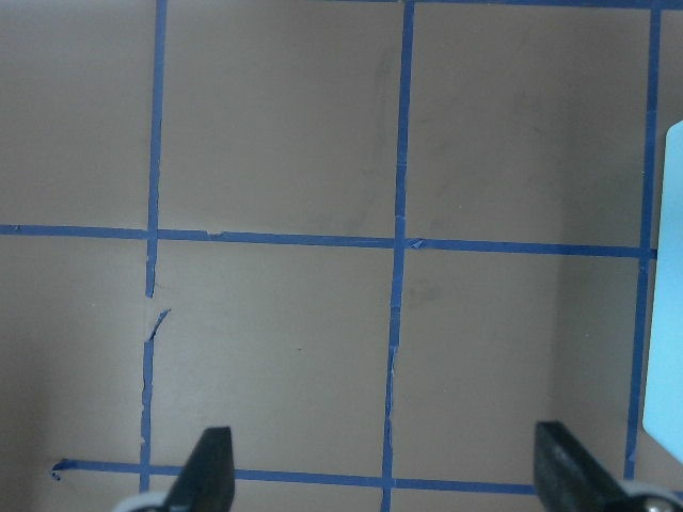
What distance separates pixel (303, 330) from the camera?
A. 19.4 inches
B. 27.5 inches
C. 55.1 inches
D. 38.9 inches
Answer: A
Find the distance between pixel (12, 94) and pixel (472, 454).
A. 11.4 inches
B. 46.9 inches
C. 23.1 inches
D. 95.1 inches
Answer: C
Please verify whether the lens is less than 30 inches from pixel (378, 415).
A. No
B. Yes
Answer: B
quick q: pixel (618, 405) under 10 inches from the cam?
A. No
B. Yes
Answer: A
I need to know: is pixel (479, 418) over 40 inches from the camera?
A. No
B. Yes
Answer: A
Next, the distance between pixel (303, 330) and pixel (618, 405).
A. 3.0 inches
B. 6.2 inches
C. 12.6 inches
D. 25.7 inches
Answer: C
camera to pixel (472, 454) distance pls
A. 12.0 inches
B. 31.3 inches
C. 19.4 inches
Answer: C
